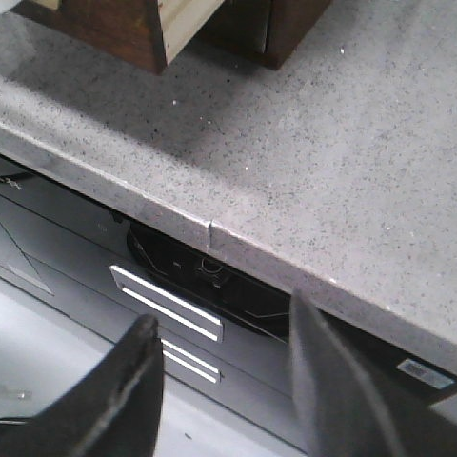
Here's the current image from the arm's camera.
Q1. Fingertips to the drawer at (145,32): how far in cm? Just the number.
A1. 19.0

